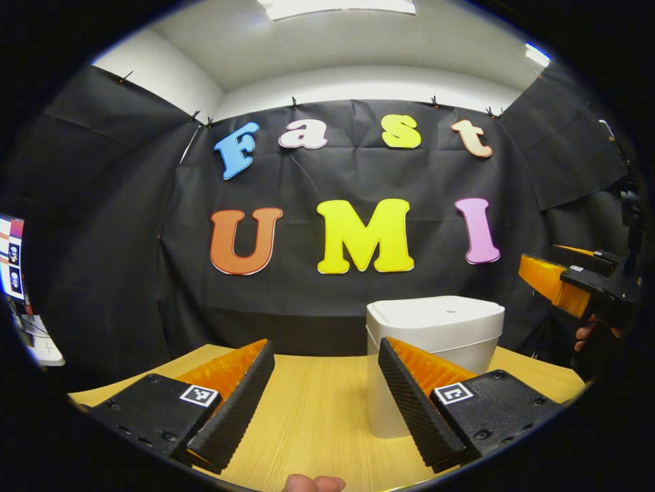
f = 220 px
Query: Say whether the spot at pixel 259,116 is located less than 0.67 m from the camera that shot this.
Result: No.
Query: From the spot at pixel 313,158, how far is the spot at pixel 259,116 (metres)? Roughly is fine. Answer in a sentence.
Result: The estimated distance from the spot at pixel 259,116 to the spot at pixel 313,158 is 0.45 m.
Query: Depth reading at the spot at pixel 288,255 (metres)? Roughly is fine. Answer in a sentence.
Result: In this image, the depth of the spot at pixel 288,255 is roughly 0.75 m.
